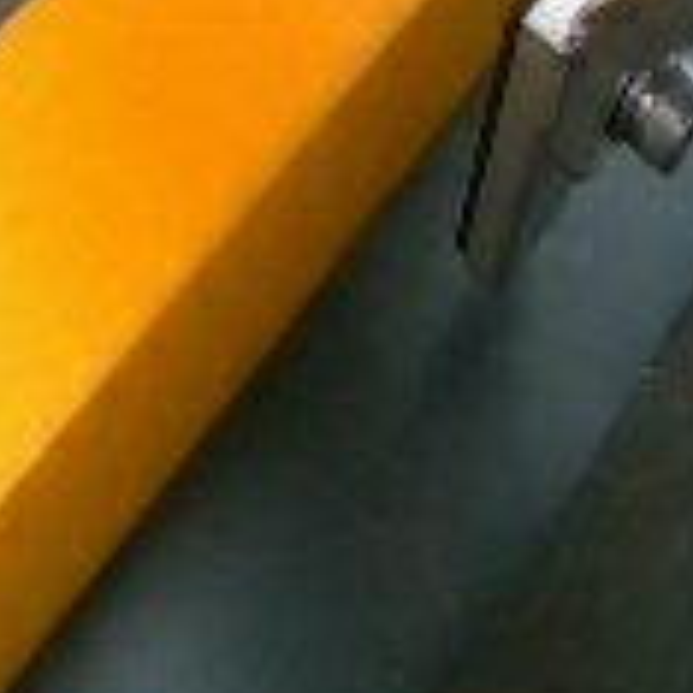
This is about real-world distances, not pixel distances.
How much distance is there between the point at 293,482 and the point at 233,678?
0.071ft

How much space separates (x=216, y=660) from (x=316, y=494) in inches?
0.87

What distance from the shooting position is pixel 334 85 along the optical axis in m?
0.11

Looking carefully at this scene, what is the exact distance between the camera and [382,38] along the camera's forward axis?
116 millimetres

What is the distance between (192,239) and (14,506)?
0.03 metres

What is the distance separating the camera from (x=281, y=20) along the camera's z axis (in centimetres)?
11.6

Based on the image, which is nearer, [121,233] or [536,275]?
[121,233]

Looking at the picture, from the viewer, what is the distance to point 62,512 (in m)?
0.10

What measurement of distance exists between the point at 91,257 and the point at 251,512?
0.04 metres

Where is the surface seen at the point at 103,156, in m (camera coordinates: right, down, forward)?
(-0.029, -0.017, 0.106)

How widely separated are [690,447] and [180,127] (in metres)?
0.07

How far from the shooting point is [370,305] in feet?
0.47

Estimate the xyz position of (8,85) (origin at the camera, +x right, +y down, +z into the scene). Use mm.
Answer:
(-41, -24, 108)

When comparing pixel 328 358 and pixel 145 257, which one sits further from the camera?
pixel 328 358

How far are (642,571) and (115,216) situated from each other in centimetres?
6.8

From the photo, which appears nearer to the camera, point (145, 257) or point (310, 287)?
point (145, 257)

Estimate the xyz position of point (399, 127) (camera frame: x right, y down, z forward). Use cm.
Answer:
(0.8, -2.4, 13.5)

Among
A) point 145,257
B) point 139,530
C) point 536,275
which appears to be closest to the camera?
point 145,257

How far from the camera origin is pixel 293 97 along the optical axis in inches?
4.38

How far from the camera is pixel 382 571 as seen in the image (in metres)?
0.13

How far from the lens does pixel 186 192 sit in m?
0.10

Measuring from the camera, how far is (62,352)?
9.7cm

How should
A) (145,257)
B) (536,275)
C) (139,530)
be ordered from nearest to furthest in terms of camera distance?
1. (145,257)
2. (139,530)
3. (536,275)
